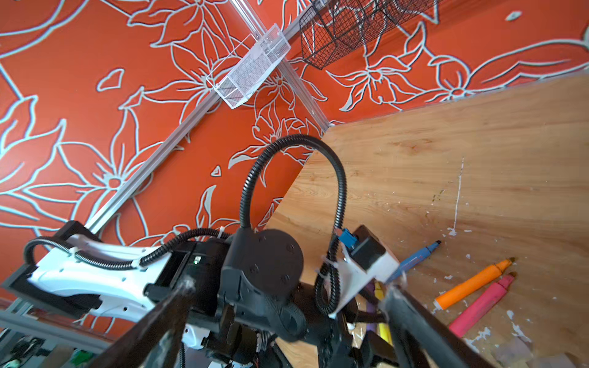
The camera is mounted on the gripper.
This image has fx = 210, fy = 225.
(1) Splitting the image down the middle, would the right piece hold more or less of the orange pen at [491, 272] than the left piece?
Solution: More
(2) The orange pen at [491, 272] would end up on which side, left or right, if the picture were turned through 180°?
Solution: Left
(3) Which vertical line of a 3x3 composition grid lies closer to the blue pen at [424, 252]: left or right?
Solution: Right
